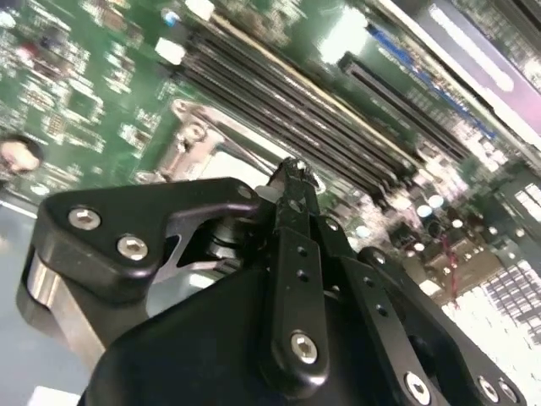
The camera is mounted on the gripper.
Who is nearer to the camera, the surface at <260, 112> or the surface at <118, 184>? The surface at <260, 112>.
So how far away from us is the surface at <70, 253> in this picture in centimeters? 6.5 cm.
Distance of the surface at <41, 52> from the lens in centimeters? 15.6 cm.
Give an estimate of the distance between the surface at <70, 253> and the surface at <118, 184>. Answer in centimeters. 15.9 cm.
How far is the surface at <260, 112> located from the surface at <474, 251> in centimeters? 17.0 cm.
